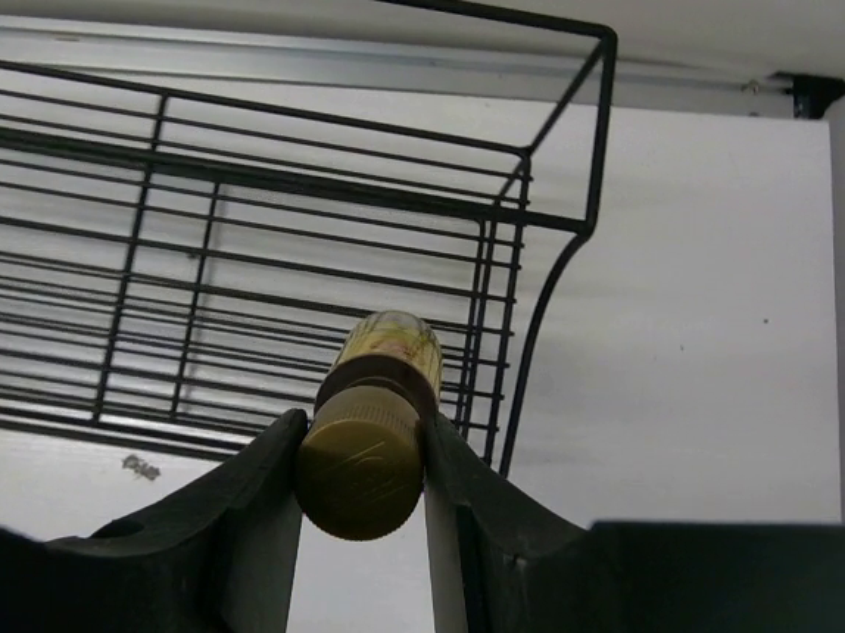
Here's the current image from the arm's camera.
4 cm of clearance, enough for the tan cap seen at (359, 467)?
yes

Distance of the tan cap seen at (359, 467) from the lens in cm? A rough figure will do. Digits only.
13

